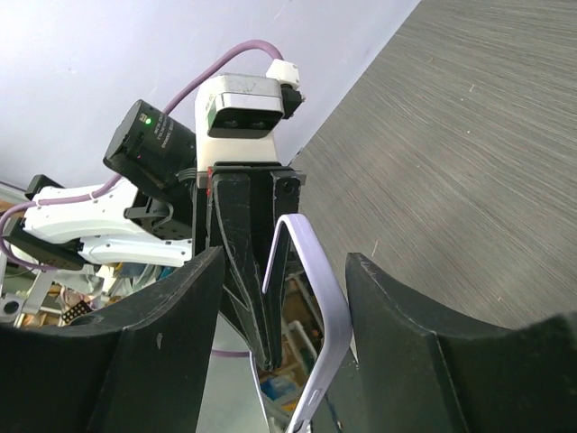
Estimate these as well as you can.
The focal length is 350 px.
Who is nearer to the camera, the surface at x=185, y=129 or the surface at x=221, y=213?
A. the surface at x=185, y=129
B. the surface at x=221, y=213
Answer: B.
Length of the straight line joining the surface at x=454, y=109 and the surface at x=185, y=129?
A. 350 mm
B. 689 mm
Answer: A.
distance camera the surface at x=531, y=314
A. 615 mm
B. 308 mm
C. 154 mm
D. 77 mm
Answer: B.
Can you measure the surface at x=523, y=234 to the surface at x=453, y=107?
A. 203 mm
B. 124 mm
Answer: A.
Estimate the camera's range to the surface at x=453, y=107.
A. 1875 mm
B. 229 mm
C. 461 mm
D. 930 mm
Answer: C.
